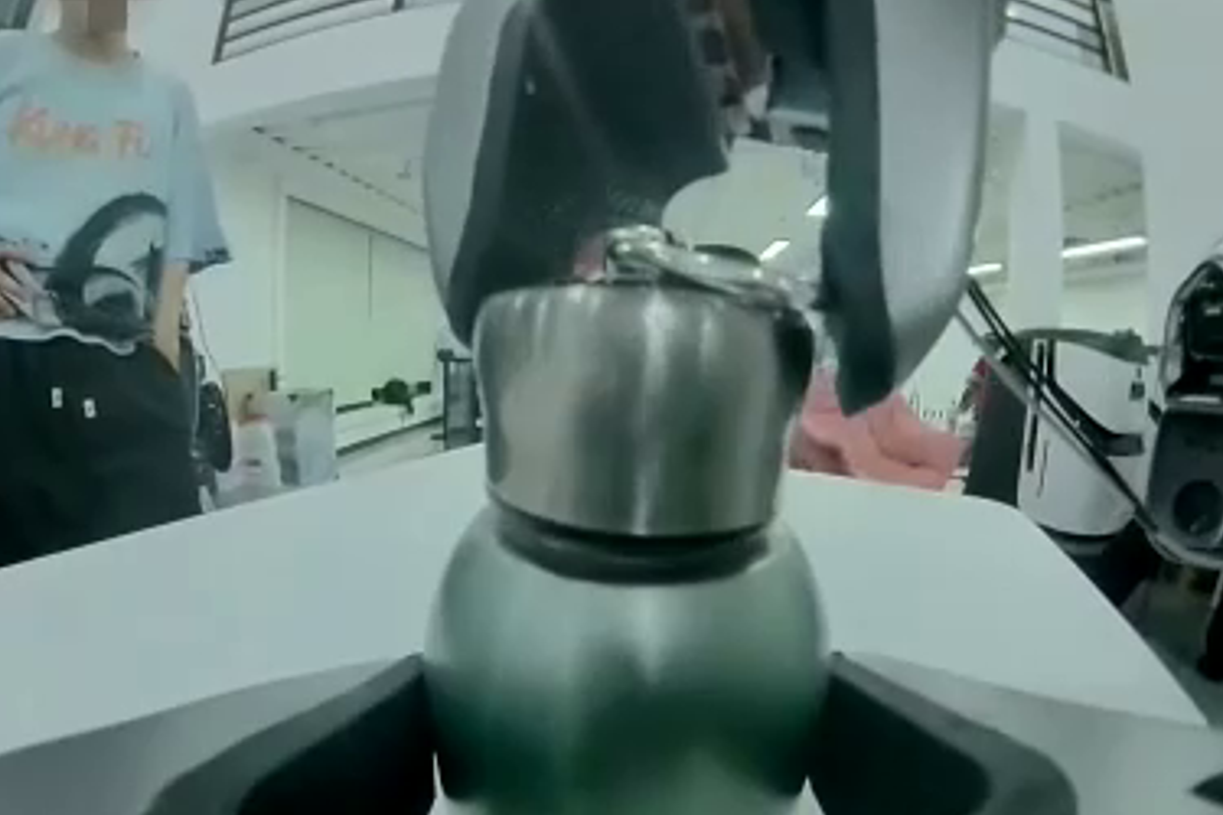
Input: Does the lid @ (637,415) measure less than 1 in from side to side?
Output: no
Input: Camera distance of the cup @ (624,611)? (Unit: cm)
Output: Roughly 7.1 cm.
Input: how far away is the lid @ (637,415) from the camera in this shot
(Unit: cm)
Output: Maybe 6.8 cm.
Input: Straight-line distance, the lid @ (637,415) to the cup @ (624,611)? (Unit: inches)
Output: Roughly 1.2 in.
